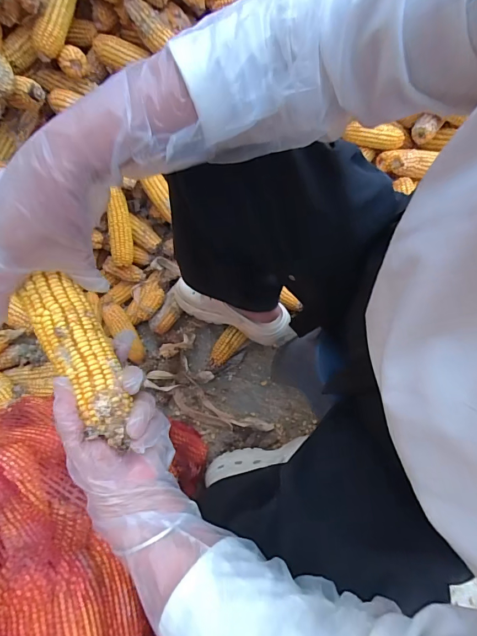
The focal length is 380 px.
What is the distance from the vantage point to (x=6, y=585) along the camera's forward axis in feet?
1.117

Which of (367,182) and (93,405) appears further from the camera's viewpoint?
(367,182)

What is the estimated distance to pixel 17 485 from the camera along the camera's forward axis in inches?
16.17

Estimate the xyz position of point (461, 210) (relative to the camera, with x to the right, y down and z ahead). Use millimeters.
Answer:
(129, -62, 218)

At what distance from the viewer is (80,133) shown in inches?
10.76

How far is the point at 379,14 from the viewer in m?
0.228

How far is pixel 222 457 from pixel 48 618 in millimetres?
473

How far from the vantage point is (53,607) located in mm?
362

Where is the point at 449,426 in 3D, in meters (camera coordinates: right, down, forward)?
(0.123, 0.063, 0.227)

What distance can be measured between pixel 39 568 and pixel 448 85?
0.521 metres

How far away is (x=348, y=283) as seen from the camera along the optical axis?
444mm

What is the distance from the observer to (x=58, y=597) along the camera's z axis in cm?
36.6

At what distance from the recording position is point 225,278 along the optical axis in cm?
66.2

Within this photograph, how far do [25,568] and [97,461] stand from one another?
147 millimetres

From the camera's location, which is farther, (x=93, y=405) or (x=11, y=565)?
(x=11, y=565)

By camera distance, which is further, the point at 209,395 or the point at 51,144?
the point at 209,395

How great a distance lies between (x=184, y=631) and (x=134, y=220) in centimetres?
73.8

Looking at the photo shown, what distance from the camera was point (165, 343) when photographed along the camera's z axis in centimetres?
87.8

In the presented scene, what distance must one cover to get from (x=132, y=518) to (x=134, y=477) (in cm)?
3.0

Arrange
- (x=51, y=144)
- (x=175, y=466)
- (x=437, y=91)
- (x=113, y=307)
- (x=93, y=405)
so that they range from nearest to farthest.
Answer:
(x=437, y=91)
(x=51, y=144)
(x=93, y=405)
(x=175, y=466)
(x=113, y=307)

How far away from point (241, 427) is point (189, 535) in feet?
1.832

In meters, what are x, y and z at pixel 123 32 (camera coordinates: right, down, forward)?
(-0.231, -0.571, 0.727)

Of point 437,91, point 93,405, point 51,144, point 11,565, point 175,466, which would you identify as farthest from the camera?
point 175,466
